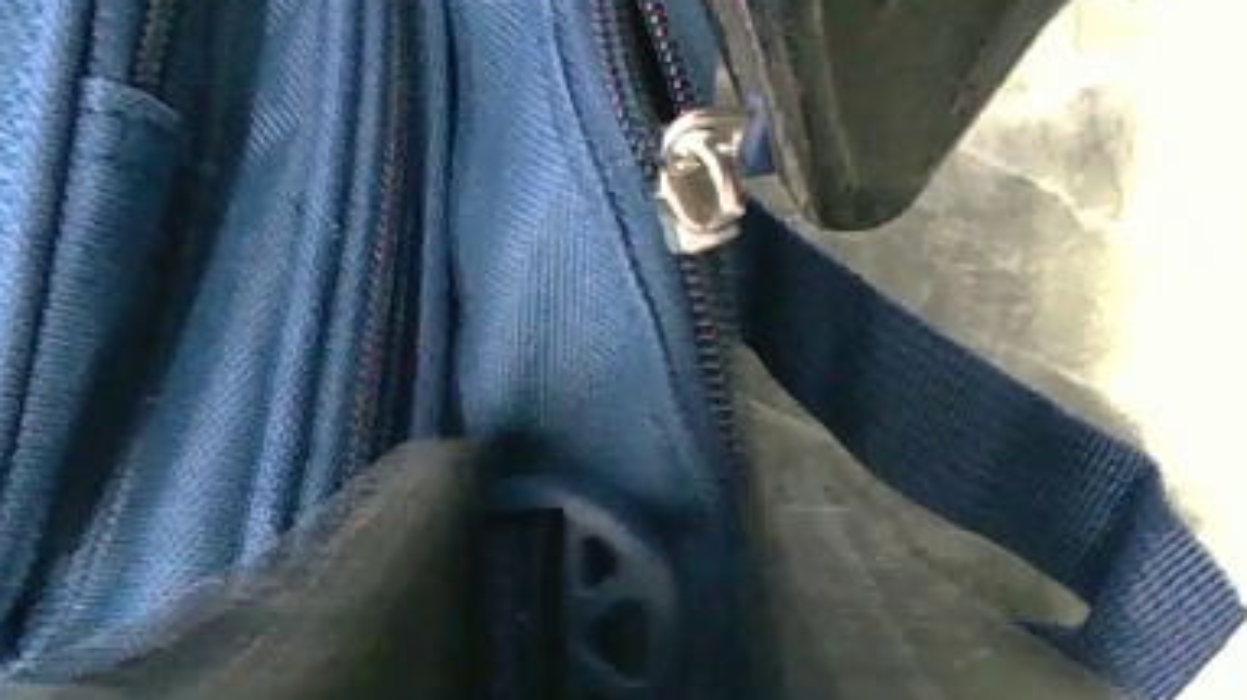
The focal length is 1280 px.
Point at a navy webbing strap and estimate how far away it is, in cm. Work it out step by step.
Position in the image: (939, 421)
Edges: (919, 503), (1025, 388)
Size in the image = sqrt((1025 - 919)**2 + (503 - 388)**2) = 156 px
Physical size ~ 2.5 cm
Depth = focal length * physical size / size in the image = 1280 * 2.5 / 156 = 20.5 cm
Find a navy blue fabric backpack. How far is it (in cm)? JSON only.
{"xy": [187, 109], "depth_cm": 14.0}
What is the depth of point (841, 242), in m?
0.225
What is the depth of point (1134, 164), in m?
0.206
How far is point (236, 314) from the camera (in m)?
0.138
